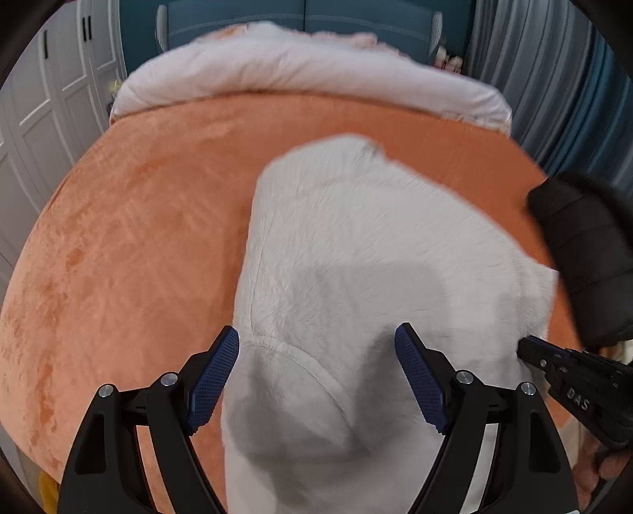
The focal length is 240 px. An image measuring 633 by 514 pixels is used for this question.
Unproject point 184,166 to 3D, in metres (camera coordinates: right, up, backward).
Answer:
(-0.259, 0.192, -0.396)

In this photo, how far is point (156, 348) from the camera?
8.47 inches

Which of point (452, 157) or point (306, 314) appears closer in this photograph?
point (306, 314)

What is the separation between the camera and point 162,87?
556 mm

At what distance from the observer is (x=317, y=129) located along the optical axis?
0.495m

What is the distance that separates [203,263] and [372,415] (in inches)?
10.06

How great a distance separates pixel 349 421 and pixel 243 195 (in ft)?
1.099

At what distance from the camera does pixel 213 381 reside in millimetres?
80

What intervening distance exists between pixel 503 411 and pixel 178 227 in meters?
0.385

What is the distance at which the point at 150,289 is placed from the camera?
0.834ft

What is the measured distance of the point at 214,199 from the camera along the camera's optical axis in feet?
1.135

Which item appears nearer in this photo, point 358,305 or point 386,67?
point 358,305

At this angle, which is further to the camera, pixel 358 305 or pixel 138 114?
pixel 138 114

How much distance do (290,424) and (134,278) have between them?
0.278 meters

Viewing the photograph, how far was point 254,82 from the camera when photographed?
2.024ft

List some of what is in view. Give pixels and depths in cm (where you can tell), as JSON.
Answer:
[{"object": "white garment", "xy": [356, 245]}, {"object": "black puffer jacket", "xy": [586, 245]}, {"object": "white duvet", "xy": [301, 67], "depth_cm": 58.1}, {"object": "orange bedspread", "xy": [131, 222], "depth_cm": 31.2}]

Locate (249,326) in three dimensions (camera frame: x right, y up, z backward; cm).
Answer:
(-4.4, -3.9, -15.1)

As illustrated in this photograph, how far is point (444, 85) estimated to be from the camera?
616 mm
